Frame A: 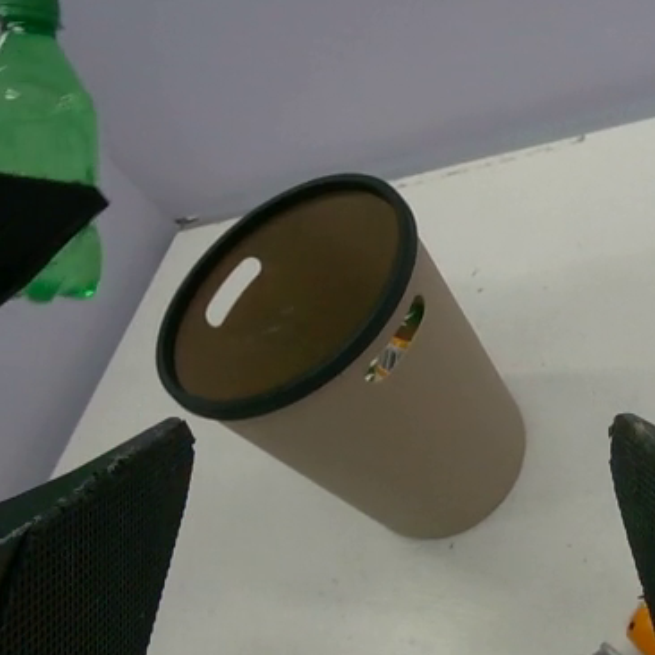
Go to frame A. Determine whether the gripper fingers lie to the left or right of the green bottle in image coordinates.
right

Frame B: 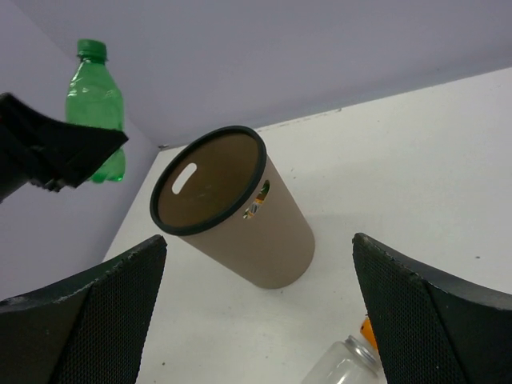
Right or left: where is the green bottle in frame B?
left

